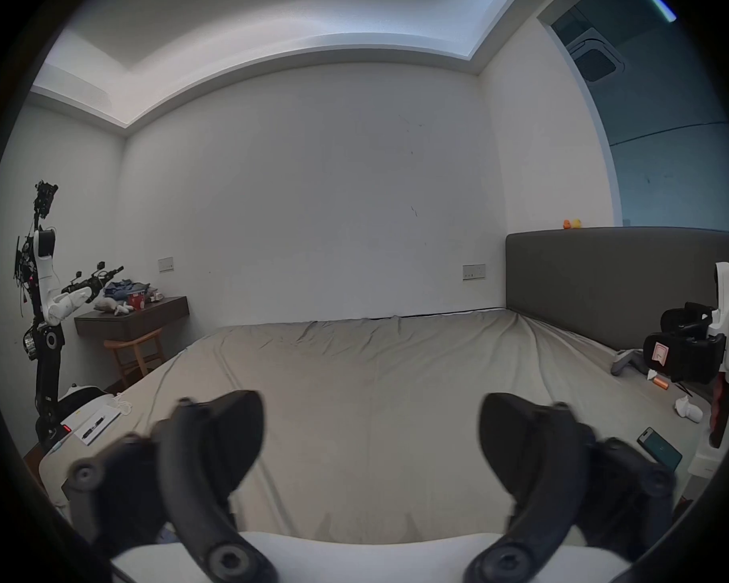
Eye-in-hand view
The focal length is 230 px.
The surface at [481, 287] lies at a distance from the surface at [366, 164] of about 1.1 m.
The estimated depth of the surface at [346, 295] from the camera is 1.3 m.
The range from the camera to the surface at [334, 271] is 1.3 m.
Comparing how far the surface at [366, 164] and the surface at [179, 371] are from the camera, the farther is the surface at [366, 164].
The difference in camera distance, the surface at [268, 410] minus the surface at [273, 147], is -0.6 m.
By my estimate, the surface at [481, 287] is 1.4 m from the camera.
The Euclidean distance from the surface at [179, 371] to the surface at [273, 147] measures 1.3 m.
